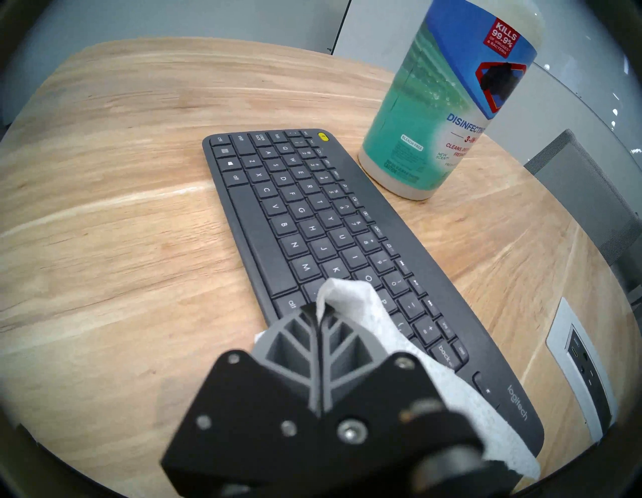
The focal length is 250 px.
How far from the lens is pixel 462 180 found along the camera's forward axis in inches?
14.20

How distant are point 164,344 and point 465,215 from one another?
333 millimetres

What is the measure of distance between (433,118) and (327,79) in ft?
1.165

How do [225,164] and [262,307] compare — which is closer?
[262,307]

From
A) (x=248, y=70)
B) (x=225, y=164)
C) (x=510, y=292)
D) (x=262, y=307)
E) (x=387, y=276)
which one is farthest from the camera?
(x=248, y=70)

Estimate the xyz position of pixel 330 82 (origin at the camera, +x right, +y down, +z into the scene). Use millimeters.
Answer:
(26, -318, 459)

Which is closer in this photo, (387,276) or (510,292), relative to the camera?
(387,276)

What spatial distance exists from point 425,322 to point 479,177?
370 mm

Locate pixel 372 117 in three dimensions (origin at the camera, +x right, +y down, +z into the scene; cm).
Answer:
(9.3, -21.2, 40.0)

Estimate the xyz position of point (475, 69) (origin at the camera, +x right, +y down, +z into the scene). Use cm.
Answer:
(12.5, -13.7, 16.4)

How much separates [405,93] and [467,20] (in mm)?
80

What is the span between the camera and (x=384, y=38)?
164.2 cm

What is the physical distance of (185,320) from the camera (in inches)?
4.99

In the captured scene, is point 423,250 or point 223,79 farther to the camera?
point 223,79

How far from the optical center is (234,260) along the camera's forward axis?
0.159m

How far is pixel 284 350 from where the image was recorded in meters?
0.087

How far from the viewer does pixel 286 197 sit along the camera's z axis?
0.186 m

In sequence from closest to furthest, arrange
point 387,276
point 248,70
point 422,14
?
point 387,276
point 248,70
point 422,14

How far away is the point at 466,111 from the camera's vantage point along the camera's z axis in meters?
0.189

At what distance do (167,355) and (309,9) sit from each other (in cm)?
215.3

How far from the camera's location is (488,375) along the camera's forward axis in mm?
140

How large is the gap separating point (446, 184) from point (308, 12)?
1.925 meters

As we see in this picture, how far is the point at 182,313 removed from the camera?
0.420ft
